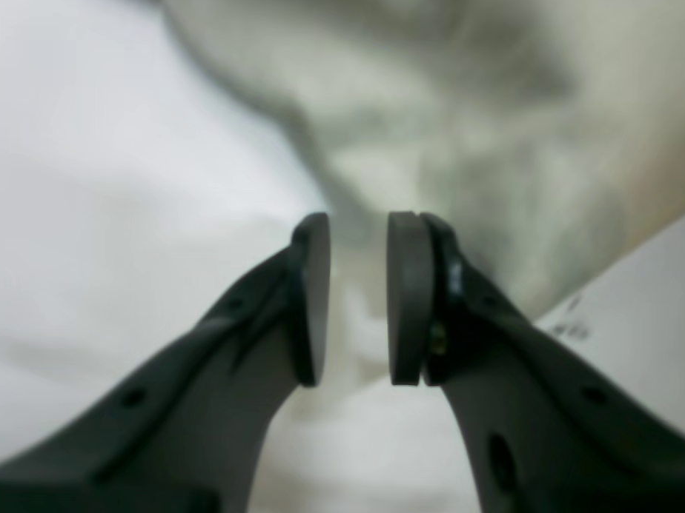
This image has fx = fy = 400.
Q1. Estimate how far from the lens point <363, 489> is.
A1. Approximately 219 mm.

Q2. quick q: point <649, 200> under 100 mm from the cam? Write 1 for yes and 0 for no.
A2. 0

Q3. Which is closer to where the photo was taken from, point <356, 326> or point <596, 275>?
A3. Point <596, 275>, it seems.

Q4. Range to point <542, 440>?
A4. That's 60 mm.

Q5. How far does point <554, 316> lie from the point of view of this shot?
A5. Close to 172 mm.

